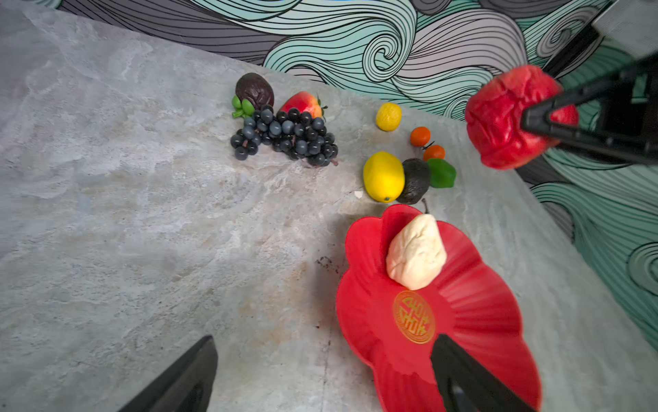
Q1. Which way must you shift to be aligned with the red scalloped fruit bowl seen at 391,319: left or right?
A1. Right

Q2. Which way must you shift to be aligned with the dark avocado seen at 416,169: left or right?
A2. Right

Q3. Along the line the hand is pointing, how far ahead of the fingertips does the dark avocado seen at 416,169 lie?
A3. 31 centimeters

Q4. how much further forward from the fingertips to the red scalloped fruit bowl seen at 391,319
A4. 13 centimeters

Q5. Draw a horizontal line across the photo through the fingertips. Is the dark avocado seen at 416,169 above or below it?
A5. Above

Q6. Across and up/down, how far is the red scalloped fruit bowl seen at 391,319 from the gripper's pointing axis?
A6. Right: 9 centimeters, down: 15 centimeters

